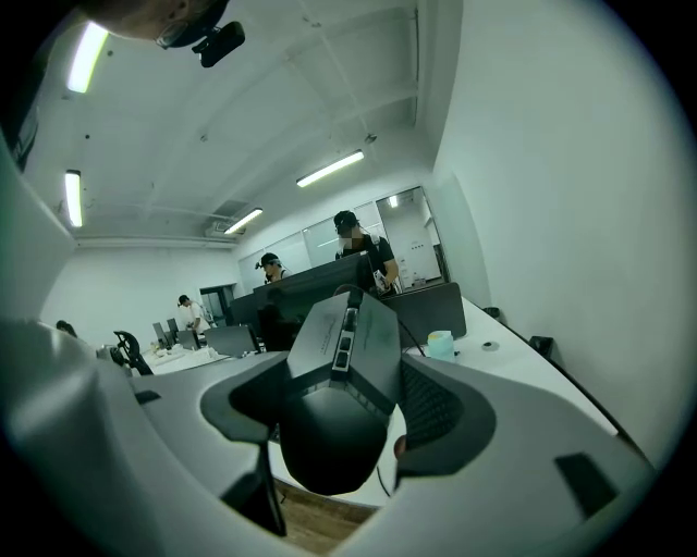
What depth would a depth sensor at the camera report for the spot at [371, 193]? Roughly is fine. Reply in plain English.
That's 2.9 meters.
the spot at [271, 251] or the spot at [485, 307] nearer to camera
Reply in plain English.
The nearer one is the spot at [485, 307].
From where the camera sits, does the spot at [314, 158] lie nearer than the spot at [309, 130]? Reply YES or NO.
NO
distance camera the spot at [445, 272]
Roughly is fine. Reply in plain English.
Looks like 2.8 meters.
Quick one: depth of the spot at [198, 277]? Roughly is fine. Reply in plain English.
Maybe 3.3 meters.
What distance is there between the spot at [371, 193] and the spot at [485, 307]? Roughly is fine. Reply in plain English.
Close to 2.6 meters.
